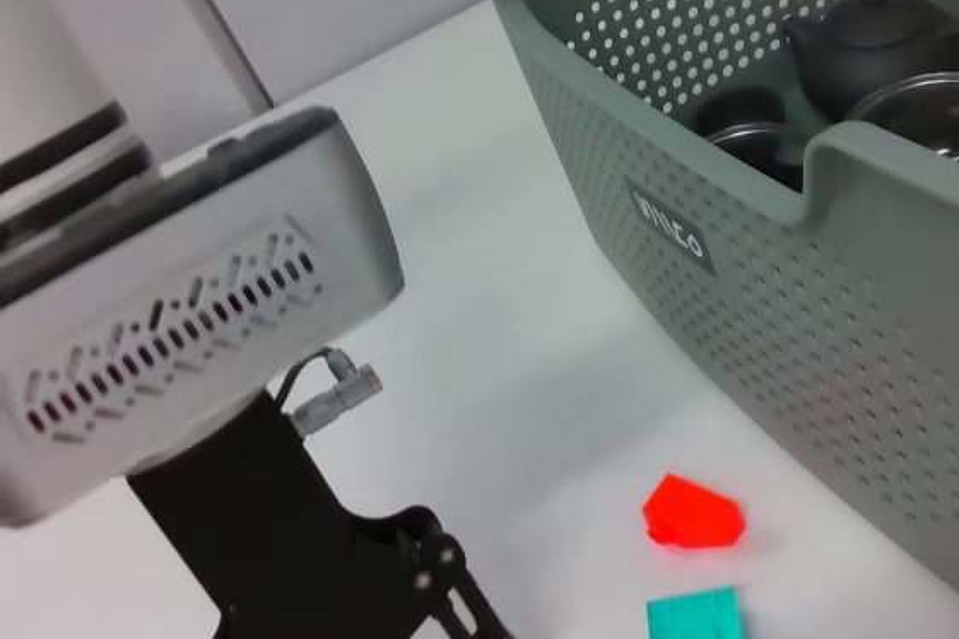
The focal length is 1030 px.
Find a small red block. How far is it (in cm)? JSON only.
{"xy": [689, 515], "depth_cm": 38.0}
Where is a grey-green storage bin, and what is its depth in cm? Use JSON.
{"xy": [894, 313], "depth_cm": 26.0}
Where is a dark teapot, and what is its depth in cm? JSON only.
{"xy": [886, 36], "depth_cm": 52.4}
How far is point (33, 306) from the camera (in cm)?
20.7
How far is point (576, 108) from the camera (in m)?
0.403
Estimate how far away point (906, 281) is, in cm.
24.5
